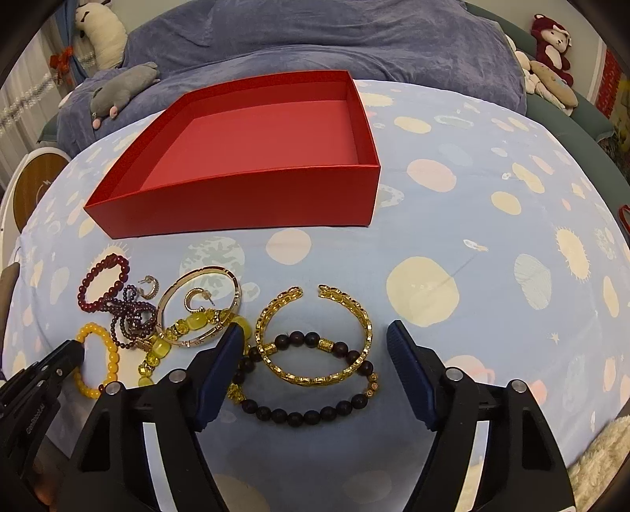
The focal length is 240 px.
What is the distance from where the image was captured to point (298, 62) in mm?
626

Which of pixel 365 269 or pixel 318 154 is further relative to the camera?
pixel 318 154

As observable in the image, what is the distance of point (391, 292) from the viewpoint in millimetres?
137

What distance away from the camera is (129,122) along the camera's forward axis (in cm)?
65.6

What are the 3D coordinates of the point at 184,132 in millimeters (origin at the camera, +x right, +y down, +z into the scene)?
(-185, -187, 271)

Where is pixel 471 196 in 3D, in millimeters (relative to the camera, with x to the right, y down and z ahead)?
(136, -60, 177)

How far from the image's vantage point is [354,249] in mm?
154

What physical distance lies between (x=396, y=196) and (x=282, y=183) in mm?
94

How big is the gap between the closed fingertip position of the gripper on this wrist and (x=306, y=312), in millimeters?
13

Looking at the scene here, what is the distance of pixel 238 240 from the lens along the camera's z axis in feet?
0.53

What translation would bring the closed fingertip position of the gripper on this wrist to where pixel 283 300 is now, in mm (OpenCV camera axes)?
(-19, -17, 6)

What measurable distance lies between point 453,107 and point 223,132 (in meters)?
0.35

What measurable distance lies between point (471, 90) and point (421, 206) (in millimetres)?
928

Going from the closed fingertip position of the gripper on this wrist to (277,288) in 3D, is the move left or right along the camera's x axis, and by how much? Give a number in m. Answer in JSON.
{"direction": "left", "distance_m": 0.024}

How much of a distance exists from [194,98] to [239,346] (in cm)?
35.4

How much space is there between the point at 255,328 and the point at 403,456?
105 millimetres

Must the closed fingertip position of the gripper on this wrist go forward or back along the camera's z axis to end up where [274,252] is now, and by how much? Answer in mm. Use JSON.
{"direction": "forward", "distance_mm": 27}

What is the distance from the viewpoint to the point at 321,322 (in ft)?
0.43

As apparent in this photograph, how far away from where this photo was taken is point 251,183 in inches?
5.12

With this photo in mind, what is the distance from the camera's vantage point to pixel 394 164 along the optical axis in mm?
200

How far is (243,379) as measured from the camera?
114 mm

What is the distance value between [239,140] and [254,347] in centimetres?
22.4

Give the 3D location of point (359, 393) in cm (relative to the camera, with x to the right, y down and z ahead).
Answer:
(2.2, 6.4, 10.8)

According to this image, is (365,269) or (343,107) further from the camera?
(343,107)

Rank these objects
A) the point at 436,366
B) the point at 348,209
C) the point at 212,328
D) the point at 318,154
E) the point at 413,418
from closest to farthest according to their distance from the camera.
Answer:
1. the point at 436,366
2. the point at 413,418
3. the point at 212,328
4. the point at 348,209
5. the point at 318,154

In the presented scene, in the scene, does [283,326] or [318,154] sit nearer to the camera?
[283,326]

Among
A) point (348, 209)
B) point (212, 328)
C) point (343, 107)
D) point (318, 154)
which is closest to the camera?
point (212, 328)
